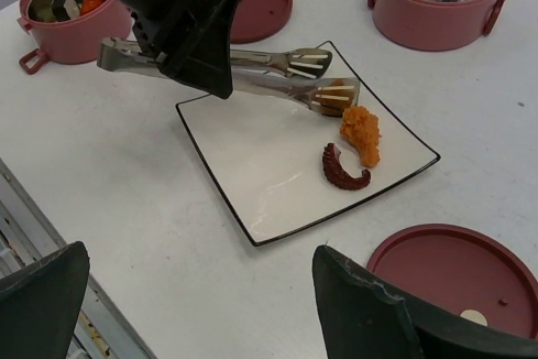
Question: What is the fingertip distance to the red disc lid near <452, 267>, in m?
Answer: Roughly 0.334m.

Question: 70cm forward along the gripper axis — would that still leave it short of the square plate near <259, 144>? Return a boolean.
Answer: false

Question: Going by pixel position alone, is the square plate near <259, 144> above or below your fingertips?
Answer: In the picture, the square plate near <259, 144> is above the fingertips.

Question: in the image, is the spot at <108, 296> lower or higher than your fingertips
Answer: The spot at <108, 296> is lower in the image.

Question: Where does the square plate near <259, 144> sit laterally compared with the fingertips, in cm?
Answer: Estimate: 5.2cm to the right.

